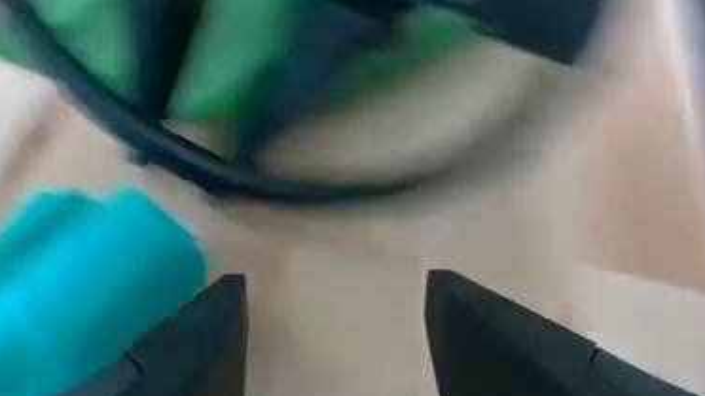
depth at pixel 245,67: 0.216 m
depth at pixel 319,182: 0.213 m
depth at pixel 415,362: 0.184 m
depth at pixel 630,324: 0.206 m
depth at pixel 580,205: 0.229 m
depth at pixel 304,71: 0.176 m
